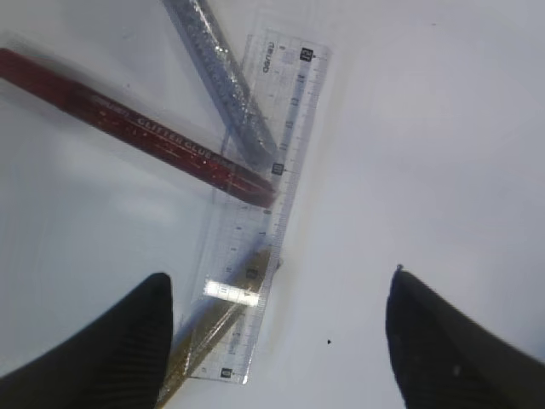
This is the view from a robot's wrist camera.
The straight-line distance between the gripper tips and the silver glitter glue pen at [196, 23] is twelve centimetres.
Measured at the fingertips, my distance to the ruler at [284, 66] is ten centimetres.
Counting only the direction the gripper points, the red glitter glue pen at [74, 98] is ahead of the jaw tips by seven centimetres.
Measured in the wrist cam image, the red glitter glue pen at [74, 98]'s vertical distance from the end effector's aim line is five centimetres up.
To reach the red glitter glue pen at [74, 98], the hand has to go left.
